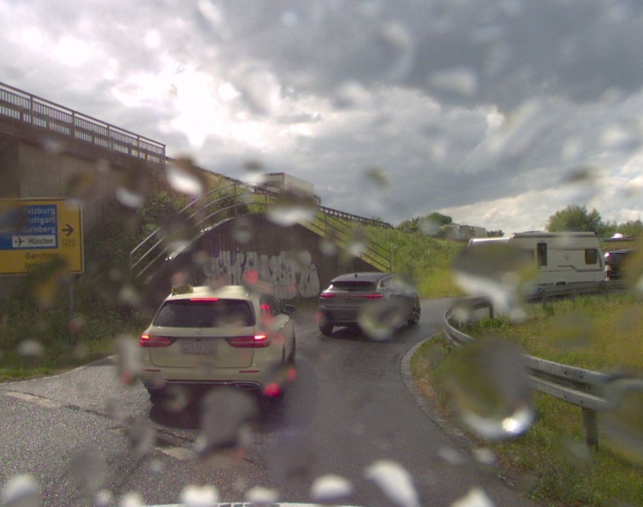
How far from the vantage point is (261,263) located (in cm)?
2255

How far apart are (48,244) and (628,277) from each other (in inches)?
978

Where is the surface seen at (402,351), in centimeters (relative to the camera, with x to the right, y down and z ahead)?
(151, 196, 1207)

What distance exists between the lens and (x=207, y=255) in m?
19.8

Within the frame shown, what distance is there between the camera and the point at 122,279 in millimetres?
17679

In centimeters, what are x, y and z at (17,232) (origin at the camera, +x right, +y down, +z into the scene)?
(-719, -51, 1286)

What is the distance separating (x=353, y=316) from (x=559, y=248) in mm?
14438

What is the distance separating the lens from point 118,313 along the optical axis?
49.3ft

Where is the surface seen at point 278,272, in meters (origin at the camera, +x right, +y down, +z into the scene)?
(-1.86, 0.73, 23.29)

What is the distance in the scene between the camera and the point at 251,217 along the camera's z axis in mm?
22180

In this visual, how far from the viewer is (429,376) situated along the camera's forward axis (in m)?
8.20

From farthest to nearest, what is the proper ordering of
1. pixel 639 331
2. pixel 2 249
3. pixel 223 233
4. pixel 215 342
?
pixel 223 233, pixel 639 331, pixel 2 249, pixel 215 342

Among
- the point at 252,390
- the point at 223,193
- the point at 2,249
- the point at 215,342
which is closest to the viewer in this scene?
the point at 215,342

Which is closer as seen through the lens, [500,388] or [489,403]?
[489,403]

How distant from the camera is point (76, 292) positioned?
17.7 metres

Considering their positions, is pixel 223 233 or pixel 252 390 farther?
pixel 223 233

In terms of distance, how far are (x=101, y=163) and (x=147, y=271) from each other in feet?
21.1

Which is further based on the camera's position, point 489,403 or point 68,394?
point 68,394

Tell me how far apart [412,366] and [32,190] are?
14367 millimetres

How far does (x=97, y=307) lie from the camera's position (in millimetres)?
16389

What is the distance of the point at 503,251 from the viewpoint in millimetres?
24537

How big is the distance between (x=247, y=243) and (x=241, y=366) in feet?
50.3

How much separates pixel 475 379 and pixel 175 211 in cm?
1635
